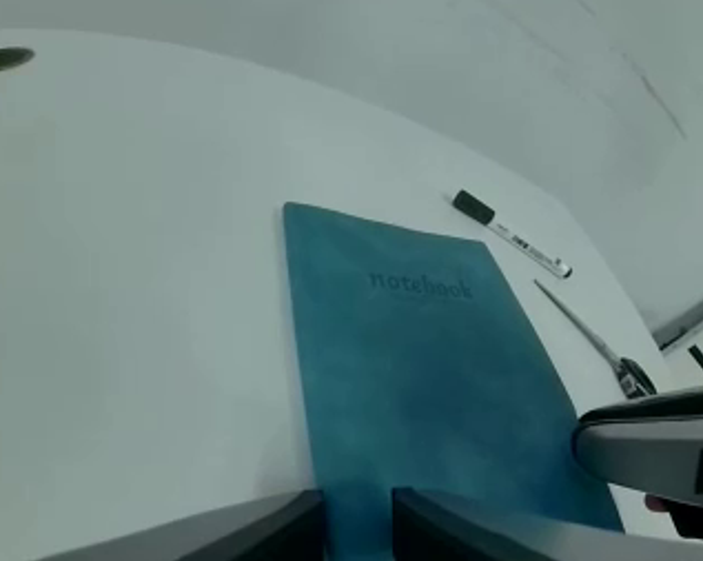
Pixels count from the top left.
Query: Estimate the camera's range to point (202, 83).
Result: Roughly 280mm.
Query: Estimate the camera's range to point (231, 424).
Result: Roughly 109mm.
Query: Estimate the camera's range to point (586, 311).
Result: Roughly 302mm.
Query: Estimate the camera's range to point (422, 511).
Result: Roughly 84mm.
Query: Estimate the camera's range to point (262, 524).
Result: Roughly 72mm.
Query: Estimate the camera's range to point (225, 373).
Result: Roughly 121mm.
